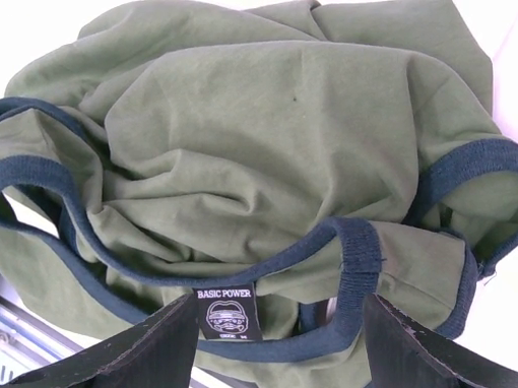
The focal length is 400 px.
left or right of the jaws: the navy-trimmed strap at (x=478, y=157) Right
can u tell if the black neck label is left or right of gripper Left
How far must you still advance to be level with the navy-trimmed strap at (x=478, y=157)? 6.5 cm
